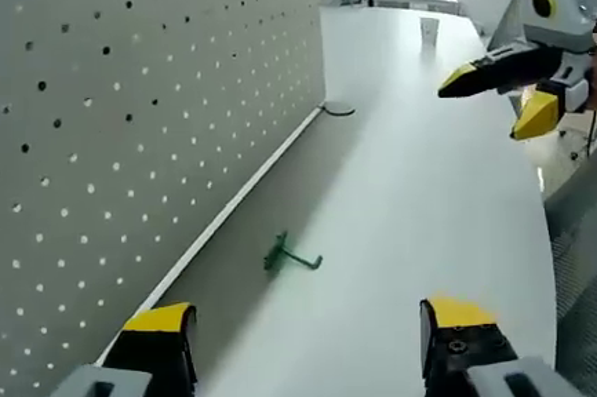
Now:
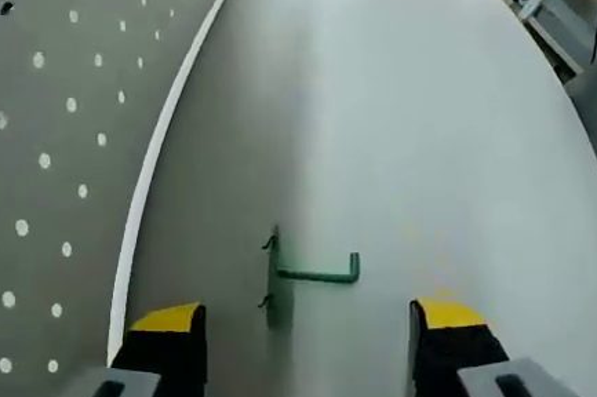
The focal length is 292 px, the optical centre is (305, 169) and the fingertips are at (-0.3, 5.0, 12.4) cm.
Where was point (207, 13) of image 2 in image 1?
[294, 130]
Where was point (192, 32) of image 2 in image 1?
[274, 143]
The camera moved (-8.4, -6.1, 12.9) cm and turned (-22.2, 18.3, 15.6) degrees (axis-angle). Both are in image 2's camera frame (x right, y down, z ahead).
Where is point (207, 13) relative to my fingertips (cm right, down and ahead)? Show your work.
Same point in image 1: (294, 130)
Lens distortion: too large to triangulate
Depth by eye ~ 21.9 cm
Right of the camera ~ -8.6 cm
Down from the camera ~ -13.7 cm
Offset = (right, down, depth) - fingertips = (-8.6, -13.7, 21.9) - (-0.3, 5.0, 12.4) = (-8.3, -18.7, 9.5) cm
Between the fingers? no
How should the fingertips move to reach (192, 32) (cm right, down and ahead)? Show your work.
Same point in image 1: (274, 143)
Lens distortion: too large to triangulate
Depth by eye ~ 19.6 cm
Right of the camera ~ -8.8 cm
Down from the camera ~ -10.6 cm
Offset = (right, down, depth) - fingertips = (-8.8, -10.6, 19.6) - (-0.3, 5.0, 12.4) = (-8.5, -15.6, 7.2) cm
Between the fingers? no
